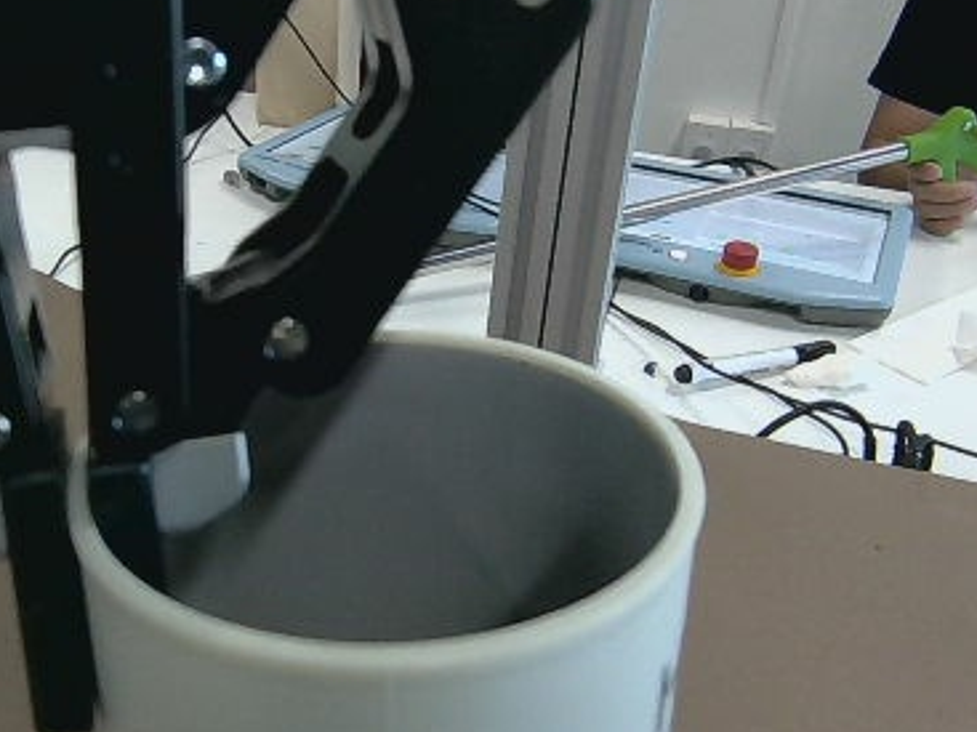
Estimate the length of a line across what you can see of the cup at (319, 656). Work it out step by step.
Real size: about 7.2 cm
Edges: (97, 656), (680, 656)
Size in the image = 680 - 97 = 583 px
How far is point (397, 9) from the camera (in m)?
0.139
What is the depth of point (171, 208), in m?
0.138
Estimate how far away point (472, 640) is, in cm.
13.4
